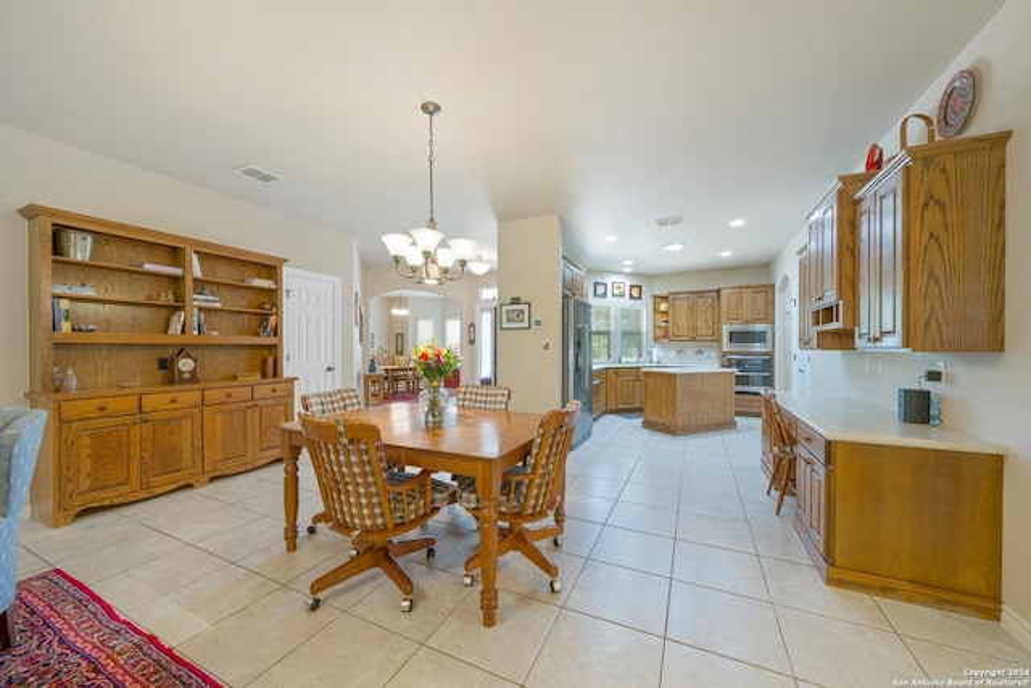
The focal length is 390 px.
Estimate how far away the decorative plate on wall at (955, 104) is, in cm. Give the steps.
Edges: (967, 68), (945, 138)
Real span ≈ 38.3 cm
Span in pixels = √((967 − 945)² + (138 − 68)²) = 73 px
Distance = focal length × real span / span in pixels = 390 × 38.3 / 73 = 204.6 cm
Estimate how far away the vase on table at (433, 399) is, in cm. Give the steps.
Edges: (435, 379), (430, 426)
Real span ≈ 30.4 cm
Span in pixels = √((435 − 430)² + (426 − 379)²) = 47 px
Distance = focal length × real span / span in pixels = 390 × 30.4 / 47 = 252.3 cm
